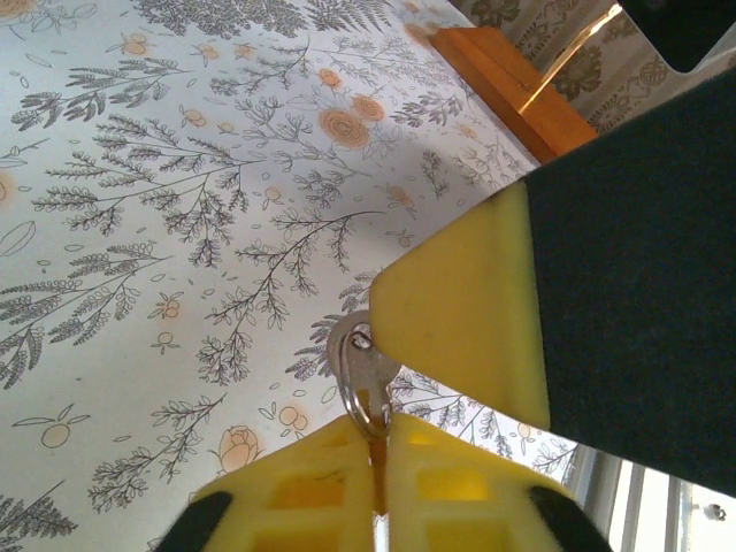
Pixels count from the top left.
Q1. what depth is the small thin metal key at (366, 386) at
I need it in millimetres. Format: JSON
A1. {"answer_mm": 90}

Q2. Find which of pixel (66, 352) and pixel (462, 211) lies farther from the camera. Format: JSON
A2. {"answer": "pixel (462, 211)"}

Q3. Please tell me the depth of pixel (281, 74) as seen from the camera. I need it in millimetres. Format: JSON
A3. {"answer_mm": 331}

